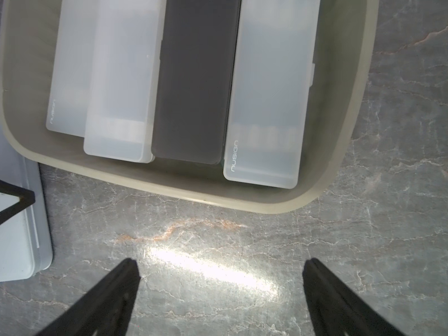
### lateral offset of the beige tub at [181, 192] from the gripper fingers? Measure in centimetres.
Left 3.3 centimetres.

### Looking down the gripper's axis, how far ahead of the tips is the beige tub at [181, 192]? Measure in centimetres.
7.7 centimetres.

